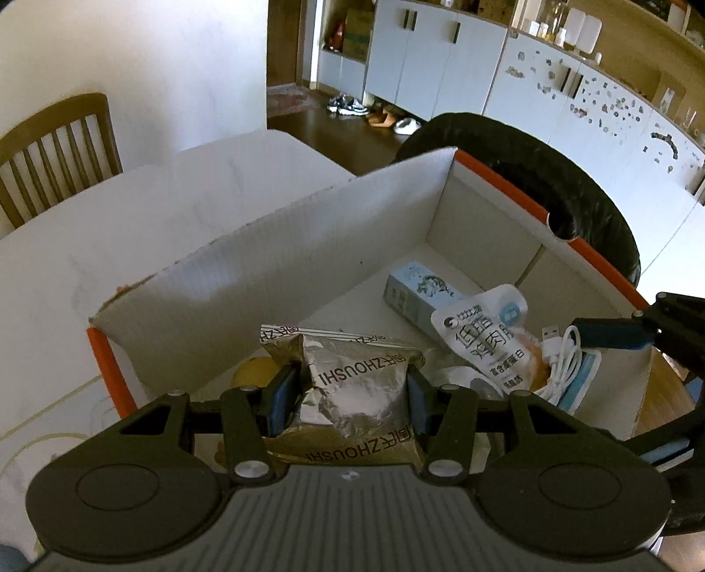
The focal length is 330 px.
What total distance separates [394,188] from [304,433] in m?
0.172

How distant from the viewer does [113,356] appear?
11.4 cm

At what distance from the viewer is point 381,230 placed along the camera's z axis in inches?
9.76

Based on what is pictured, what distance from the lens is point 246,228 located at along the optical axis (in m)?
0.155

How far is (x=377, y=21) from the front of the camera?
1.681m

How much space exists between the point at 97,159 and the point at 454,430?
110.4cm

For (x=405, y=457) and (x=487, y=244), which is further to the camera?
(x=487, y=244)

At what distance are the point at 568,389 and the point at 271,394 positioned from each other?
0.168m

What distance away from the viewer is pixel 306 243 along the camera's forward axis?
0.195 m

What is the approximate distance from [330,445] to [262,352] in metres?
0.128

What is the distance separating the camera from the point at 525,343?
0.616 ft

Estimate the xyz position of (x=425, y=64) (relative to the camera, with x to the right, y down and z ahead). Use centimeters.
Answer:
(47.5, -142.2, 164.0)

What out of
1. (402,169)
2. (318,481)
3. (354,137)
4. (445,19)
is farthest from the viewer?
(354,137)

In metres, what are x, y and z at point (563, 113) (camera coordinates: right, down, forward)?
(1.053, -0.885, 1.185)

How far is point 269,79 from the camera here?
7.845 feet

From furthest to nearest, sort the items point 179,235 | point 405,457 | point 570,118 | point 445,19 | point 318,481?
point 445,19, point 570,118, point 179,235, point 405,457, point 318,481

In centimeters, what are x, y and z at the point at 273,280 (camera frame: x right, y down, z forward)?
(-4.5, -0.8, 19.5)

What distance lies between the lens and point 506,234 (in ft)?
0.792

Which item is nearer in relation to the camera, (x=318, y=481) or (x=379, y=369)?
(x=318, y=481)

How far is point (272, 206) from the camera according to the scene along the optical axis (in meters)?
0.334

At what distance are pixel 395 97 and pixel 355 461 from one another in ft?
7.813

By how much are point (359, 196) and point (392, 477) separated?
0.574 ft

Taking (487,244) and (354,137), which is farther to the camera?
(354,137)
